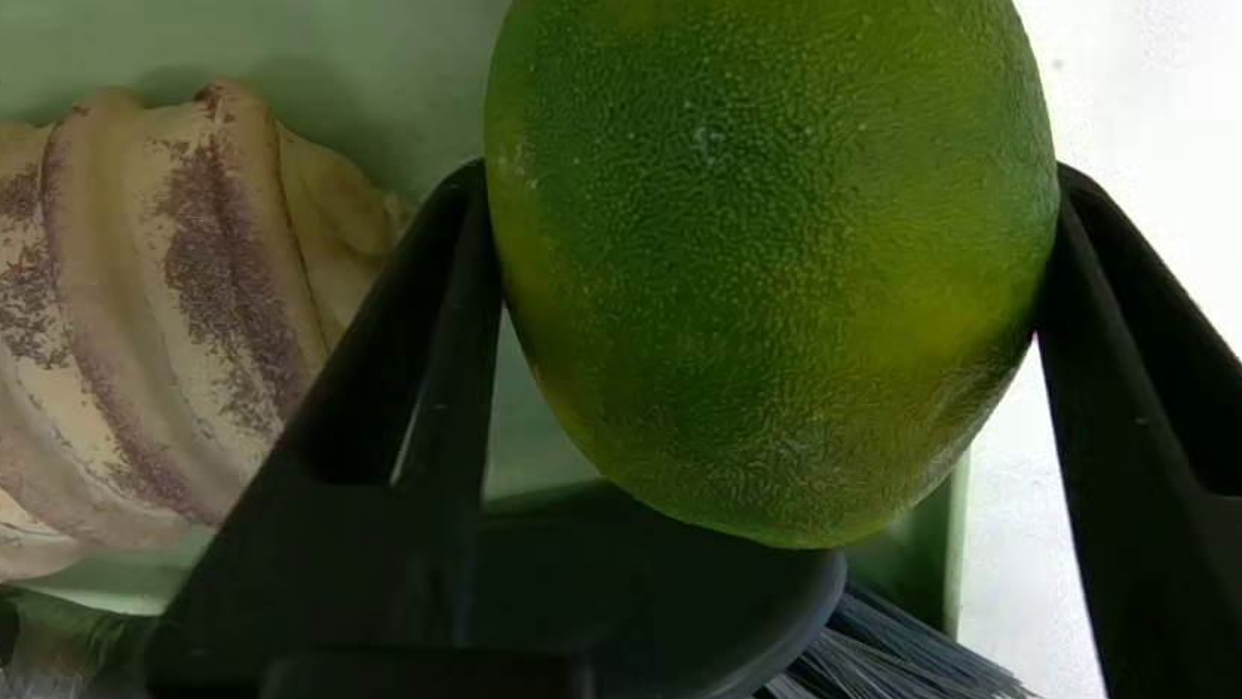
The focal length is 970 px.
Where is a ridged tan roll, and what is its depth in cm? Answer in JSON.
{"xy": [36, 309], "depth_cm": 11.4}
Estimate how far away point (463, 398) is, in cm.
9.5
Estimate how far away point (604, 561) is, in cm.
15.6
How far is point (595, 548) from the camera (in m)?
0.158
